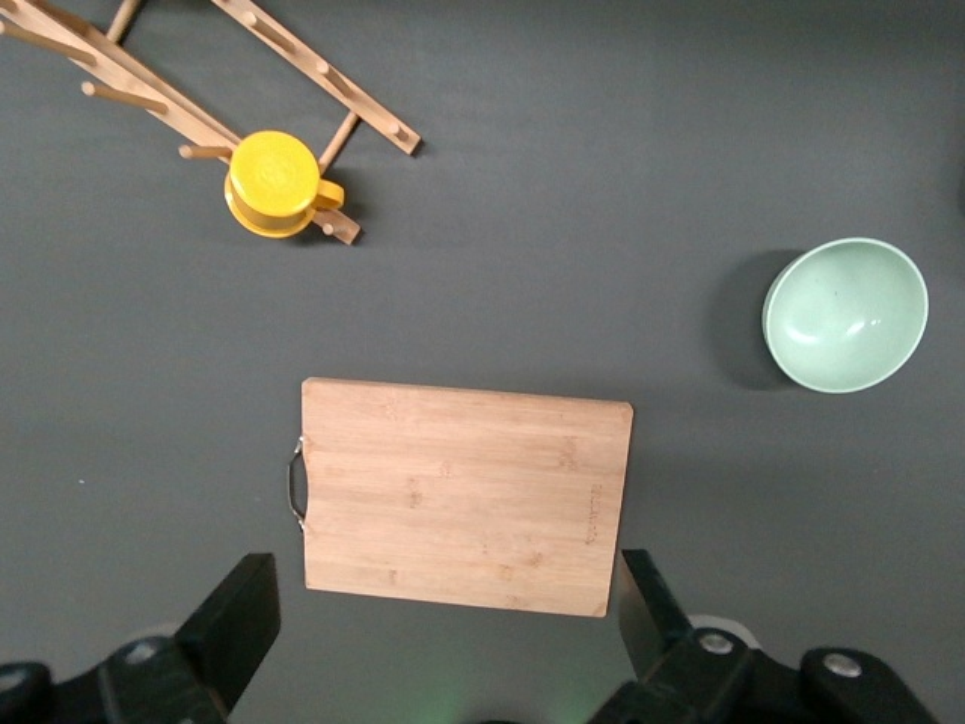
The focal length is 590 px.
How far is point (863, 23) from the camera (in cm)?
49.4
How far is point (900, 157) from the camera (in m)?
0.52
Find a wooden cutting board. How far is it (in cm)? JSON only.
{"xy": [454, 496], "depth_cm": 60.3}
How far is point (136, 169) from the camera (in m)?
0.56
